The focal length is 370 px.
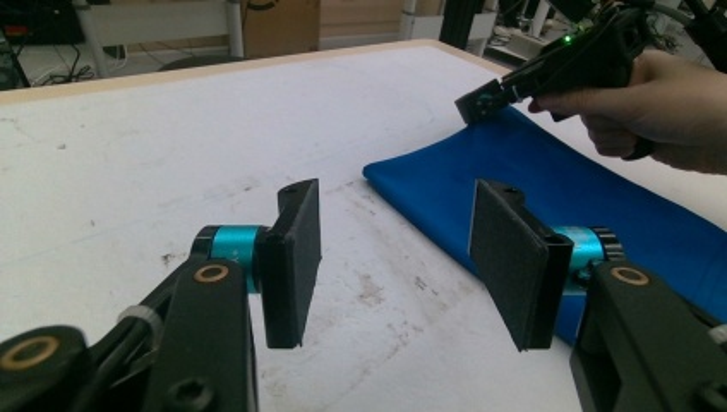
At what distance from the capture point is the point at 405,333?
0.191m

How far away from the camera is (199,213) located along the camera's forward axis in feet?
0.797

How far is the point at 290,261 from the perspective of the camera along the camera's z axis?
0.080m

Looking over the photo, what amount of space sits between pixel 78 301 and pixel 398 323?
0.532ft

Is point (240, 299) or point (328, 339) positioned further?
point (328, 339)

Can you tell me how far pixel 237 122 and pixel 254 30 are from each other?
199.0 centimetres

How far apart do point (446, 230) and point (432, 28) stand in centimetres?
210.3

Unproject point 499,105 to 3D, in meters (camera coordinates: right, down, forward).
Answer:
(0.110, -0.082, 0.302)

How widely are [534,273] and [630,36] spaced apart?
267 mm

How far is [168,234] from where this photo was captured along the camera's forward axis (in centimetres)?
22.6

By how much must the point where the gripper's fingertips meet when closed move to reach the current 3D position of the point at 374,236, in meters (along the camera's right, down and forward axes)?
(-0.002, 0.012, 0.132)

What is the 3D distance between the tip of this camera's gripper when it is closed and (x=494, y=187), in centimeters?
3.1

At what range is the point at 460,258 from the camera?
233mm

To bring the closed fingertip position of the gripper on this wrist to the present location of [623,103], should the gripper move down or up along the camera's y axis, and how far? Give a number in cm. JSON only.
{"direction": "up", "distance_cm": 8.0}

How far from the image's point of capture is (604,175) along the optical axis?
1.009 ft

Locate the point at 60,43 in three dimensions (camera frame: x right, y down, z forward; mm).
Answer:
(-1666, -892, 2032)

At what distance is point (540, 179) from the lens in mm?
308

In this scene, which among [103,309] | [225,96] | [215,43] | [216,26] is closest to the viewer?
[103,309]

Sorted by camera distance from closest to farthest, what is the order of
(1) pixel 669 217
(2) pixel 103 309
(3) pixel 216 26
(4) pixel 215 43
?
1. (2) pixel 103 309
2. (1) pixel 669 217
3. (3) pixel 216 26
4. (4) pixel 215 43

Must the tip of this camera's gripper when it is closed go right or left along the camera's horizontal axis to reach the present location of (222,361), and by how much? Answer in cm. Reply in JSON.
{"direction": "left", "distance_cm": 2.9}

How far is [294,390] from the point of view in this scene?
0.164m

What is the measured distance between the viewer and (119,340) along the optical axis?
0.201 feet

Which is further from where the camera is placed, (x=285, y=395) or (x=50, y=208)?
(x=50, y=208)

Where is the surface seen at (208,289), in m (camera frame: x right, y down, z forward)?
(-0.028, 0.015, 0.066)

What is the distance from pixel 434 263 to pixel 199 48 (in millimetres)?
2385

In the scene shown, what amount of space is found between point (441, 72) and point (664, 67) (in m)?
0.286

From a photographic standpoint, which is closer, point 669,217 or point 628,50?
point 628,50
